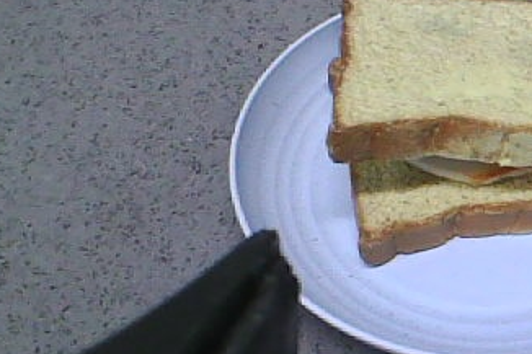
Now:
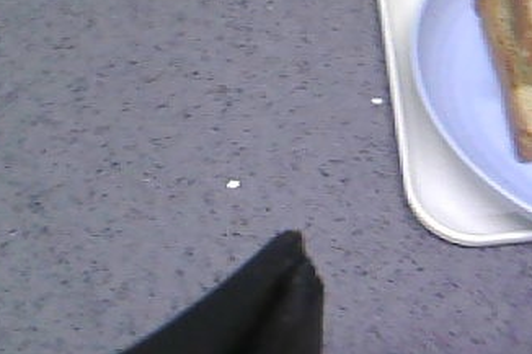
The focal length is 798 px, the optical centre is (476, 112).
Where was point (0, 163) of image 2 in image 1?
[67, 4]
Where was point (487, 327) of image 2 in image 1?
hidden
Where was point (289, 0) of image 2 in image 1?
out of view
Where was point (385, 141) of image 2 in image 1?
out of view
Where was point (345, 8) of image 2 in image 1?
out of view
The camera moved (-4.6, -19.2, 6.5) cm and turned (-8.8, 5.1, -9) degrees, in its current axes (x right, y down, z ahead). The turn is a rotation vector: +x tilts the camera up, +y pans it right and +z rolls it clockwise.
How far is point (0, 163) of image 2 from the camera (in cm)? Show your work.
Match in image 1: (67, 4)
Lens distortion: too large to triangulate
Depth ≈ 35.8 cm
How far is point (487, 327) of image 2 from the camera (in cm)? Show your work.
Match in image 1: hidden, so can't triangulate
Depth ≈ 36.0 cm
